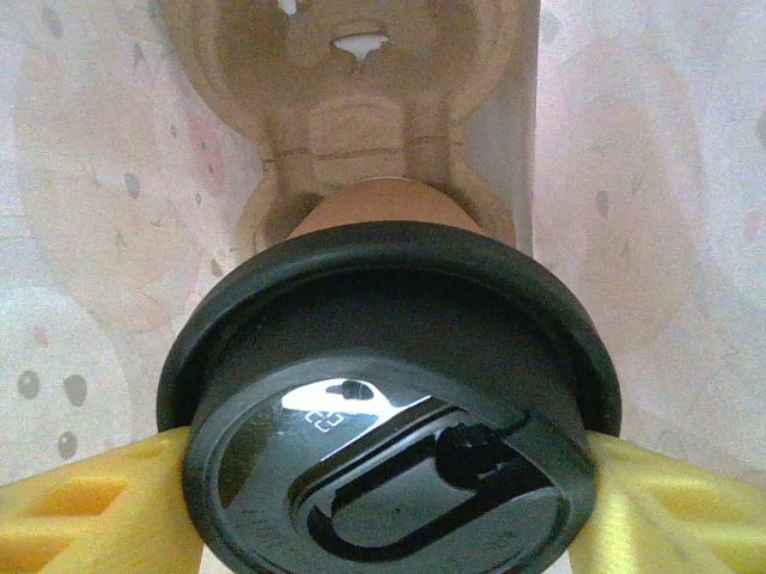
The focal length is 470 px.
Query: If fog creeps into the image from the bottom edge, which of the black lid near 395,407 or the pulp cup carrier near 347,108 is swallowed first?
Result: the black lid
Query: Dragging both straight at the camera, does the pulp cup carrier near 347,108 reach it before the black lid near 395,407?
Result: no
